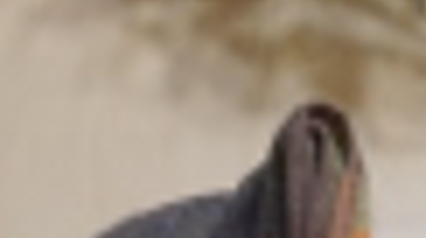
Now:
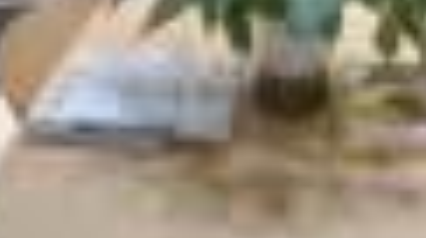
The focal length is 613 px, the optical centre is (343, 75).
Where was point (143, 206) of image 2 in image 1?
[132, 75]
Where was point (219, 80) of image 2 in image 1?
out of view
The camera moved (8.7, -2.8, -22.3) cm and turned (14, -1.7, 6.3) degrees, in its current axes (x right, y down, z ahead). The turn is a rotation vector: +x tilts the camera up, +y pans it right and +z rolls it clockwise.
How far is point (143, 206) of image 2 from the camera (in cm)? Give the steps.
Match in image 1: (132, 75)
Lens distortion: too large to triangulate
Estimated depth ~ 60.2 cm
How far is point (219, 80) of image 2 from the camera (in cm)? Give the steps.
Match in image 1: out of view, so can't triangulate
Estimated depth ~ 77.7 cm
